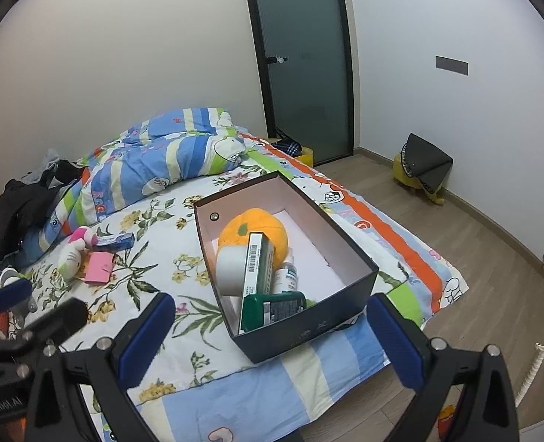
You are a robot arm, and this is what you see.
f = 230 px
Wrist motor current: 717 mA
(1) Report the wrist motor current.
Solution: 717 mA
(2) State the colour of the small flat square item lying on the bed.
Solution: The small flat square item is pink.
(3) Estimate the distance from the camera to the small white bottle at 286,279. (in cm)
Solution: 37.0 centimeters
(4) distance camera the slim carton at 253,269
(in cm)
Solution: 29.4 centimeters
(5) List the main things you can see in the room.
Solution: In view are a bed with patterned bedding, a bin holding several items, a door, and a dark and yellow object on the floor.
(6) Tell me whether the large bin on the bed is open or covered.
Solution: The large bin is open at the top.
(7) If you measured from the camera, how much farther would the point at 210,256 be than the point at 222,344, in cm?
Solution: 7.4 centimeters
